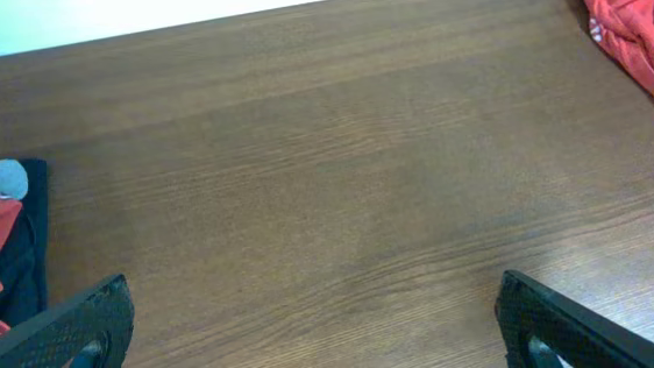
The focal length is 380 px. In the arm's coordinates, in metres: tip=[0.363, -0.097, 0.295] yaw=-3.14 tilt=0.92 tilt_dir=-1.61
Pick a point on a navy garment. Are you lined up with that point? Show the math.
Navy garment: pixel (20, 302)
Spot straight below the gripper: (296, 332)
Offset right in the image: about -0.250 m
Offset up in the image: about 0.018 m
Image right, in the arm's axes = (cos(yaw), sin(yaw)) = (cos(-3.14), sin(-3.14)) = (-1.000, -0.002)
Image up, in the arm's axes = (-sin(yaw), cos(yaw)) = (0.002, -1.000)
Move = offset right * image right + offset up * image up = -0.250 * (-1.000, -0.002) + 0.018 * (0.002, -1.000) = (0.250, -0.017) m
New position = tip + move = (0.363, -0.097) + (0.250, -0.017) = (0.613, -0.114) m
Distance to move = sqrt(0.250^2 + (-0.017)^2) = 0.251 m
Lined up (within 0.02 m)? 0.251 >= 0.02, so no
